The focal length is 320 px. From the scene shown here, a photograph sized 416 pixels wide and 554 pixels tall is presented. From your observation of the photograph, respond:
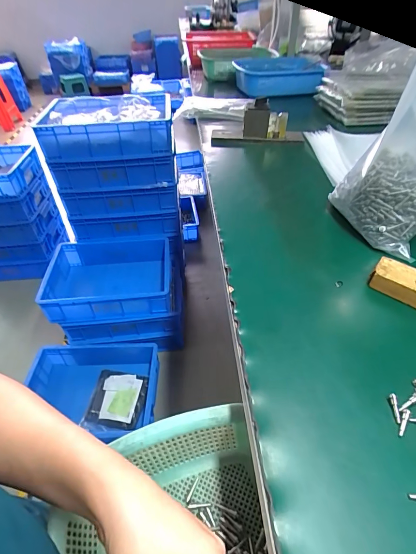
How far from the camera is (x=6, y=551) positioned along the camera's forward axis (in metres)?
0.15

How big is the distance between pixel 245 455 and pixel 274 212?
0.34m

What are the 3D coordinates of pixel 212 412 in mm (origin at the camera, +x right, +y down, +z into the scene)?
(4, 140, 326)

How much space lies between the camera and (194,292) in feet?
4.60

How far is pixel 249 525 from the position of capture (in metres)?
0.32

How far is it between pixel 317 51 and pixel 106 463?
161.5cm

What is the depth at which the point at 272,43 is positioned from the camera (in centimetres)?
128.0

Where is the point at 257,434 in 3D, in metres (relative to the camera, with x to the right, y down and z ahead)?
(0.040, 0.128, 0.256)

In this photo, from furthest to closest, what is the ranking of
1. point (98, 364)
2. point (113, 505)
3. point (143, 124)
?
point (98, 364), point (143, 124), point (113, 505)

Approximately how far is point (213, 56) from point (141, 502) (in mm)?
1175

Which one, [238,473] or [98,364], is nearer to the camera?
[238,473]

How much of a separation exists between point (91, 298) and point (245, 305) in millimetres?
727

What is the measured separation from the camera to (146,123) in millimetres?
928

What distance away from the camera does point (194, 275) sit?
1454mm

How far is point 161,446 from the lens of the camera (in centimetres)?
32.6

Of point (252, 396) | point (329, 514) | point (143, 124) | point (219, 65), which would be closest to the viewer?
point (329, 514)

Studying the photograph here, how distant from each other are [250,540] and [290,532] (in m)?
0.13

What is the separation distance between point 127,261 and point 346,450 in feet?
3.58

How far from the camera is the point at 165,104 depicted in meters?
1.10

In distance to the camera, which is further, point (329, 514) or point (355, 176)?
point (355, 176)

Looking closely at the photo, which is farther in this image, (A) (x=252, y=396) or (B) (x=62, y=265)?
(B) (x=62, y=265)

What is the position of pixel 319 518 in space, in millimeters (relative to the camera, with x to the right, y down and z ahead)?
(76, 166, 217)

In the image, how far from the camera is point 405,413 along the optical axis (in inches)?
10.50
